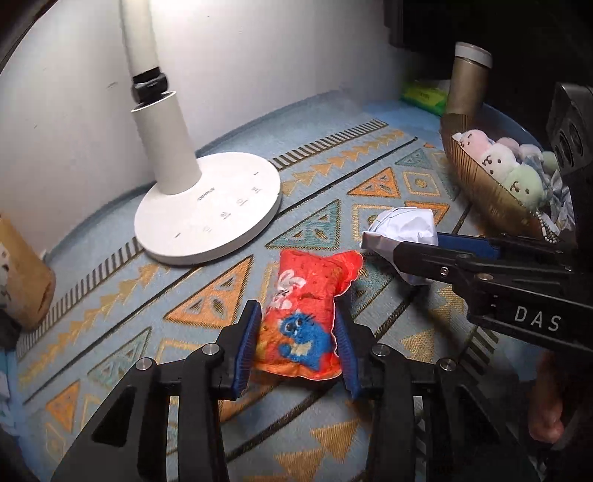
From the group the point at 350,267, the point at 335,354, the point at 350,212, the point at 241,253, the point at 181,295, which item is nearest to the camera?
the point at 335,354

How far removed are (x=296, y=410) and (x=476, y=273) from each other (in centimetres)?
11.9

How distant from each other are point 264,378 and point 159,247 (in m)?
0.13

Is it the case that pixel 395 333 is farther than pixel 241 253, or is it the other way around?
pixel 241 253

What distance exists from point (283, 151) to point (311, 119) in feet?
0.34

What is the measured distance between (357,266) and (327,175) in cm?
14.5

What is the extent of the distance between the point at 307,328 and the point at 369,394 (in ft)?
0.15

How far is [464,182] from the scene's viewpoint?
0.586 feet

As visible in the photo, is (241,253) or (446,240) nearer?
(446,240)

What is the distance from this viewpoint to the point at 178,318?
146 mm

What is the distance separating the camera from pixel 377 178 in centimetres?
24.3

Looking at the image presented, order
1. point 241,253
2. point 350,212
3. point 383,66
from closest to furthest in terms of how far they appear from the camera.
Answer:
point 241,253
point 350,212
point 383,66

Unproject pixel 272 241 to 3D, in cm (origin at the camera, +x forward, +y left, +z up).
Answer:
(19.0, 2.0, 0.0)

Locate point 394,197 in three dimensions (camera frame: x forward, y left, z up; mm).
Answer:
(222, -102, 46)

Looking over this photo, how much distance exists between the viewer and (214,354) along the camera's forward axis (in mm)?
72

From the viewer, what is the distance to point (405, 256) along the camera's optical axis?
0.12 meters

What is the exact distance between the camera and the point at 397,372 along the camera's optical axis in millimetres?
63

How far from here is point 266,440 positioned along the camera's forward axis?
0.09 m

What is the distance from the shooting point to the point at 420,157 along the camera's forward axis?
0.921 feet

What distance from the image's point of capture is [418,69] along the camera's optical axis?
46.1cm

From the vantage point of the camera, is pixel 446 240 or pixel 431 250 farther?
pixel 446 240

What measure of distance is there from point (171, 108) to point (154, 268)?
0.15m

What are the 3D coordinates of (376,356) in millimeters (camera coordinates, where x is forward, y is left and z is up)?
(72, -29, -41)
